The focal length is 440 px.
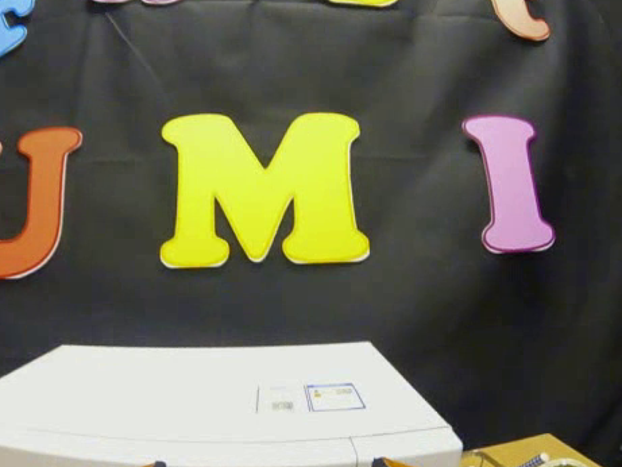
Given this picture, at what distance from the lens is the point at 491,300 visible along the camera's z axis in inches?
27.01

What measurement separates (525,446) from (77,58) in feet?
3.603

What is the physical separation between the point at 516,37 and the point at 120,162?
0.856 meters

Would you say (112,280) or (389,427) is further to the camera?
(112,280)

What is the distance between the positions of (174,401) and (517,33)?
3.272 ft

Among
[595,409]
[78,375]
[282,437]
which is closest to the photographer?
[282,437]

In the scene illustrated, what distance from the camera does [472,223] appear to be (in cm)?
69.3

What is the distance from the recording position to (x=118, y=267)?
2.061 ft

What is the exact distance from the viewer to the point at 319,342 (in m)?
0.647

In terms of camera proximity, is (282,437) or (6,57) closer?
(282,437)

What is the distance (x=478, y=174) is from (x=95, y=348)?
26.32 inches

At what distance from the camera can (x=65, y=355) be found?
1.397ft

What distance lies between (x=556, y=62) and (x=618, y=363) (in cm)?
73.8

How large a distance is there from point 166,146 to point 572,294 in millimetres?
787

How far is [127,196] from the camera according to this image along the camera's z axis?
646 millimetres

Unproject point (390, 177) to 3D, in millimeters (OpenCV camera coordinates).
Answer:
(133, -107, 706)

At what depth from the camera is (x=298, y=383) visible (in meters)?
0.356

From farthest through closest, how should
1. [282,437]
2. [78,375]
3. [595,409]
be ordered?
1. [595,409]
2. [78,375]
3. [282,437]

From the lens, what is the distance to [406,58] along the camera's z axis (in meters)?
0.754

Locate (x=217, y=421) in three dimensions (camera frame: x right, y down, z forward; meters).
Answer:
(-0.064, 0.148, 0.269)

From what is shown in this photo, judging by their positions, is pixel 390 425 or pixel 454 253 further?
pixel 454 253

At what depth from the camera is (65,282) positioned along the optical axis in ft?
1.997

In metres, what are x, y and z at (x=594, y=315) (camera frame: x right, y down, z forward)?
(0.563, 0.163, 0.704)
